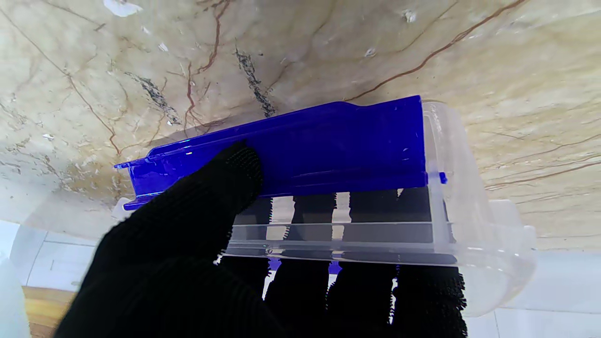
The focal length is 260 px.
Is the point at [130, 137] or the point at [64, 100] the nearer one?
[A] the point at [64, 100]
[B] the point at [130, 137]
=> A
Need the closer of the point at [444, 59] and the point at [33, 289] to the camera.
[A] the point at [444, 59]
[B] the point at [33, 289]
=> A
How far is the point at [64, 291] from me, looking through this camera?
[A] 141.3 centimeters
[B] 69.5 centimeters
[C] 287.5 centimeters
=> B
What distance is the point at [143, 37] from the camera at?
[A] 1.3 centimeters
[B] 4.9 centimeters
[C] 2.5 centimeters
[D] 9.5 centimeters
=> D
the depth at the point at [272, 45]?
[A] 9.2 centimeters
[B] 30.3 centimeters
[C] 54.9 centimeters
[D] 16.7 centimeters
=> A
